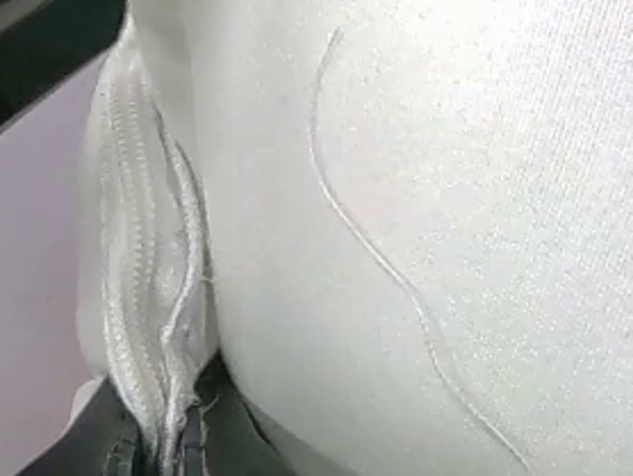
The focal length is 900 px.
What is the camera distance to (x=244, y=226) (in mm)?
123

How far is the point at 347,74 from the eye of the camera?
11.2 cm

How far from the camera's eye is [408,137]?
0.363 feet

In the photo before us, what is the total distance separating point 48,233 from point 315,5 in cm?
51.2

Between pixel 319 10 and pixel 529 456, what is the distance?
0.196ft

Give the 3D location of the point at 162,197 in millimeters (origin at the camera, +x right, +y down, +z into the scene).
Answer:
(-21, -6, 121)

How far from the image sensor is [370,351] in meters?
0.12

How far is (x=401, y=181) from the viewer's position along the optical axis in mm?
112

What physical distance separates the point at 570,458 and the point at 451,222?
3.1cm

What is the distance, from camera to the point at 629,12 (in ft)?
0.34

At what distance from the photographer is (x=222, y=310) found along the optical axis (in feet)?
0.42

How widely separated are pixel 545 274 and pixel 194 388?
49 millimetres

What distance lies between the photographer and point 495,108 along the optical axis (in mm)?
107

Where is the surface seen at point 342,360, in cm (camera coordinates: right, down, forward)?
(0.3, 1.6, 11.9)

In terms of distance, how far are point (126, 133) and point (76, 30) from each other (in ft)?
0.21

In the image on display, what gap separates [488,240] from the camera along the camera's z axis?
0.11 metres

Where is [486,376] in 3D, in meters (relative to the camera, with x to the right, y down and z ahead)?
(0.020, 0.017, 0.111)

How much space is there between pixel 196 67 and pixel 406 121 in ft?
0.10
